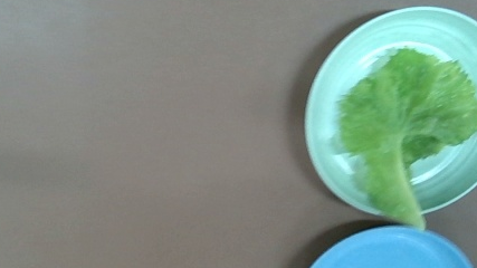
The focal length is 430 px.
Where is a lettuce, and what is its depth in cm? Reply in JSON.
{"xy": [404, 117], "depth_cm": 40.9}
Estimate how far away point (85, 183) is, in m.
0.449
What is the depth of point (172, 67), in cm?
41.9
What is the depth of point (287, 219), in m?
0.459
